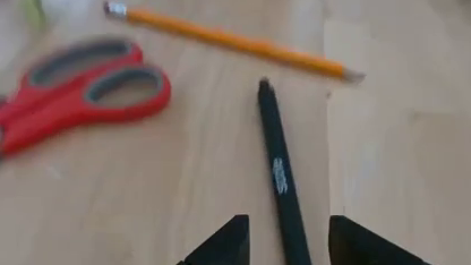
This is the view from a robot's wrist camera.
Question: What is the distance that the fingertips are from the scissors located at (56, 101)? Roughly is fine. Say it as you would aloud.
Answer: fourteen centimetres

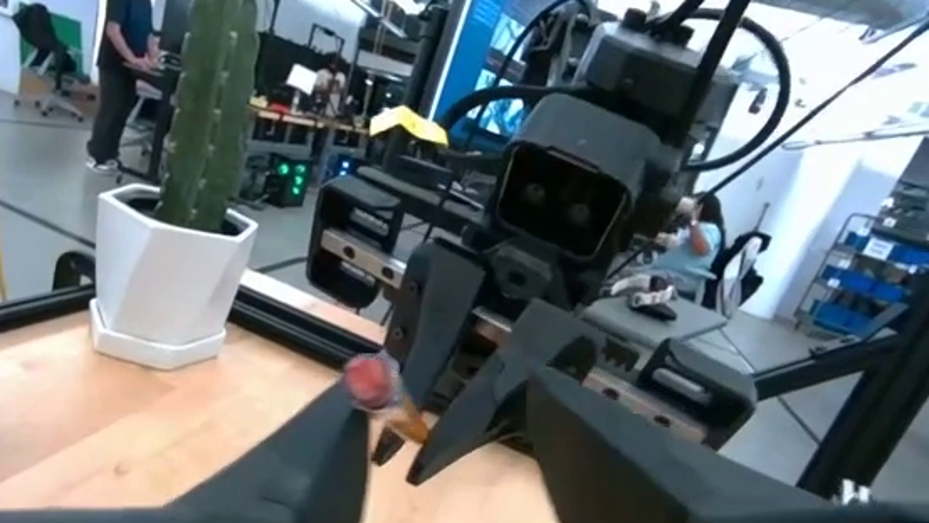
Question: What is the distance that the fingertips are from the white plant pot located at (168, 268)? Roughly is fine. Say it as you would aloud.
Answer: forty-one centimetres

